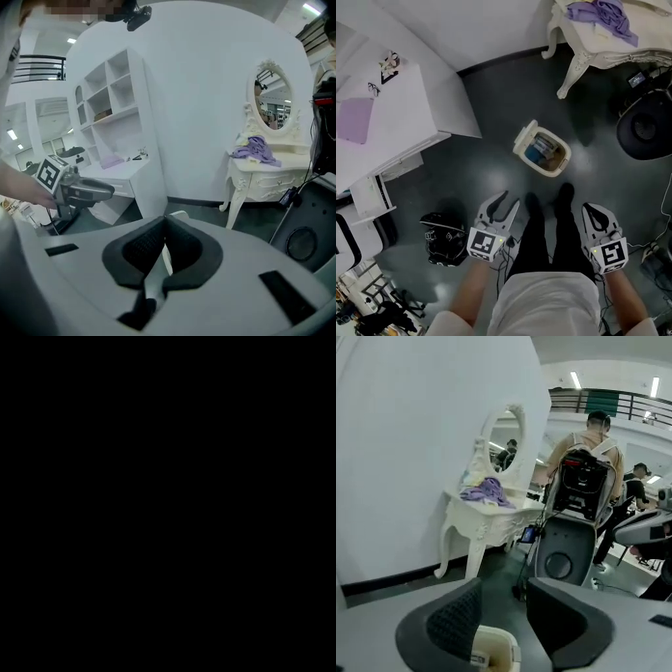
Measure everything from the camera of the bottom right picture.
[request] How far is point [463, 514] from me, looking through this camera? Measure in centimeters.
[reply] 88.8 centimeters or so.
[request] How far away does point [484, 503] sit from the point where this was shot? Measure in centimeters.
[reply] 84.9 centimeters from the camera.
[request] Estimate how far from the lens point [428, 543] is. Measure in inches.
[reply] Approximately 40.4 inches.
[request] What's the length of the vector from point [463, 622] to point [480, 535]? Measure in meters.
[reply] Approximately 0.706 meters.
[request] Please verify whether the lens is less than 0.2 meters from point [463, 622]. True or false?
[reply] true
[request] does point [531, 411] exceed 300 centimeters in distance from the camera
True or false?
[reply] false
